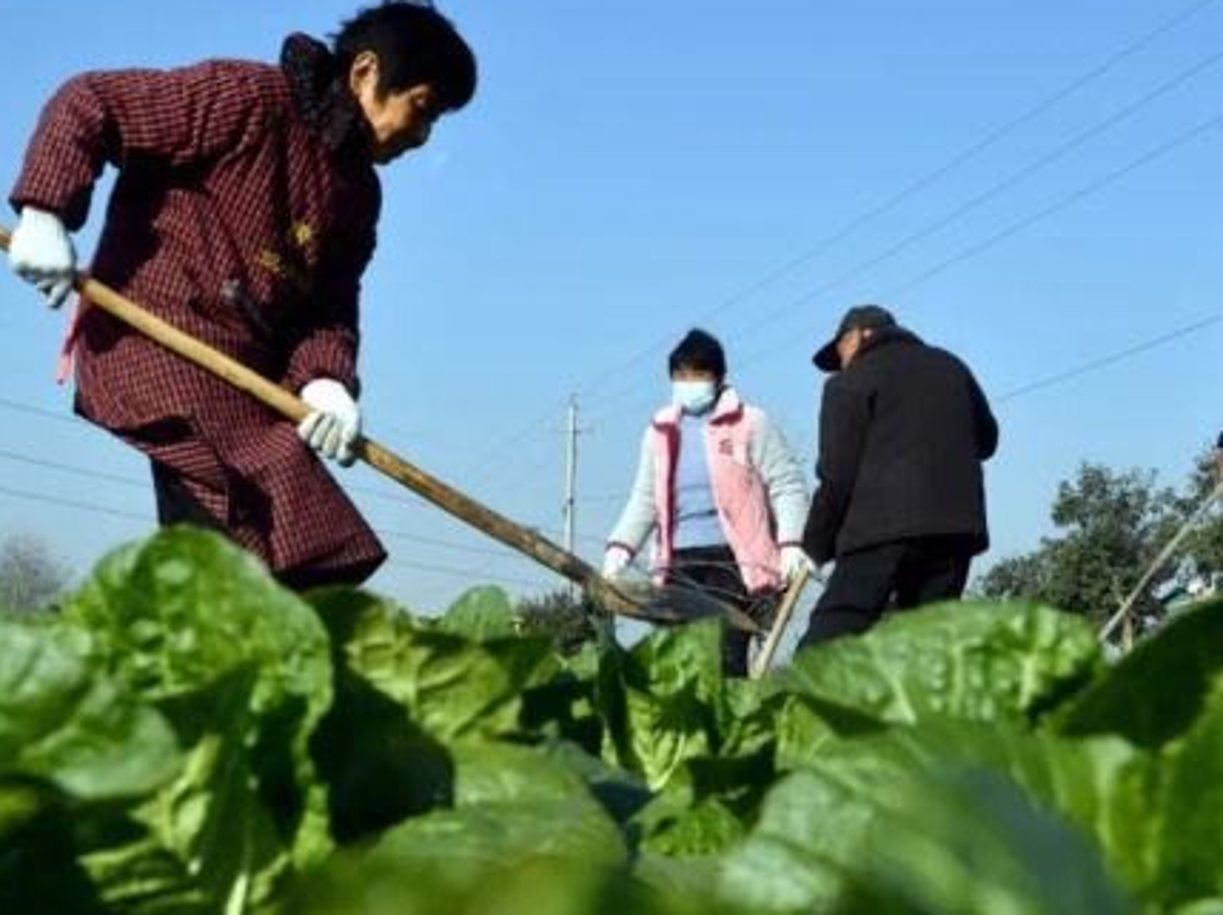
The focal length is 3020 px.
Q1. What would you say the width of the woman holding hoe is? Roughly is fine. Don't use digits.
A1. fifty-four centimetres

